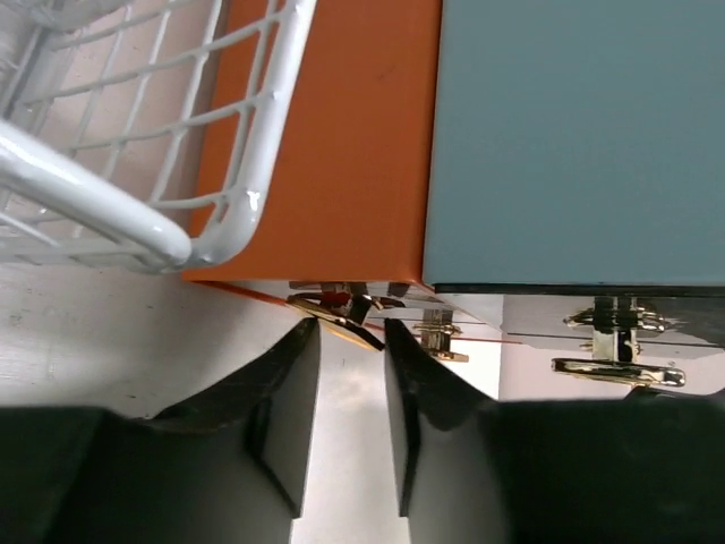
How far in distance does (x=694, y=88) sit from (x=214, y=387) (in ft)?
0.33

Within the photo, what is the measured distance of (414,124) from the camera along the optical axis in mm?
96

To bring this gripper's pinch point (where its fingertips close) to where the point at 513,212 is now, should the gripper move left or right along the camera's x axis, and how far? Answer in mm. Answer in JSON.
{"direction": "right", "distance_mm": 34}

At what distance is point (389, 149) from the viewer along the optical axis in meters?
0.10

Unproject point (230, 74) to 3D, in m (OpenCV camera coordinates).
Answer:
(-0.040, -0.060, 0.130)

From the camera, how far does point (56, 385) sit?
0.330 feet

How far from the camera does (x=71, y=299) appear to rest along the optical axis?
10.4cm

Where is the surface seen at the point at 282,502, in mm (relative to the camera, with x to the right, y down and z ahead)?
(-17, 45, 88)

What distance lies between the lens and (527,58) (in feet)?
0.29

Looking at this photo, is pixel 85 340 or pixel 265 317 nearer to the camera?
pixel 85 340

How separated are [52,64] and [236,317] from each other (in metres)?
0.09

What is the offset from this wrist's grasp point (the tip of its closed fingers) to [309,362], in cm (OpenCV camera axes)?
(-1.0, 0.8, -2.2)

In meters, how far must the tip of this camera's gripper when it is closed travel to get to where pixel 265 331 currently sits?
0.04

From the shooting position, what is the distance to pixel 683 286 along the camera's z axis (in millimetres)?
69

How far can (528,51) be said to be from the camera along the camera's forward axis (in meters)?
0.09

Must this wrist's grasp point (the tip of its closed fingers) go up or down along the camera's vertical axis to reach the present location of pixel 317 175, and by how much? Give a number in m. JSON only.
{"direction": "up", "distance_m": 0.041}

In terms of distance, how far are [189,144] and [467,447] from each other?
123 millimetres

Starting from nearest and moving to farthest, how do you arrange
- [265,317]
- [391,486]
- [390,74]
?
1. [390,74]
2. [265,317]
3. [391,486]

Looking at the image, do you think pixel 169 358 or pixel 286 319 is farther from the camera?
pixel 286 319

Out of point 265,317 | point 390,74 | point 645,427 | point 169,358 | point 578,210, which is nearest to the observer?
point 645,427

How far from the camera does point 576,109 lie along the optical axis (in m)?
0.08

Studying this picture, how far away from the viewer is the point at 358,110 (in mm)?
103

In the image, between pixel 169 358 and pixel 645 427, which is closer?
pixel 645 427

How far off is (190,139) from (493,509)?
13.0 centimetres

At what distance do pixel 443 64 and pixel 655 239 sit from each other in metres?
0.06

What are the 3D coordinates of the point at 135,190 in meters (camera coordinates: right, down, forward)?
(-0.062, -0.024, 0.119)

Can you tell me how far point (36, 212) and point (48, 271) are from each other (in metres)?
0.01
